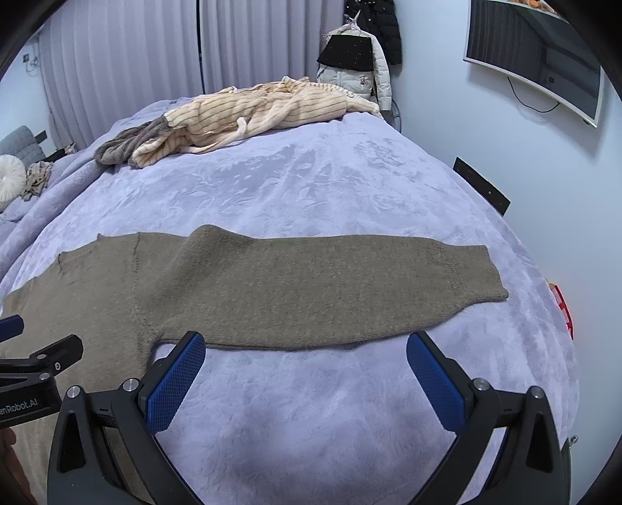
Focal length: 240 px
> Which one is closer to the lens, the point at x=208, y=404 or the point at x=138, y=283, in this image?
point at x=208, y=404
> Identify whichever of the bed near x=330, y=187 and the point at x=504, y=274 lies farther from the camera.
bed near x=330, y=187
> Which of the point at x=227, y=411 and the point at x=297, y=254 is the camera farther from?
point at x=297, y=254
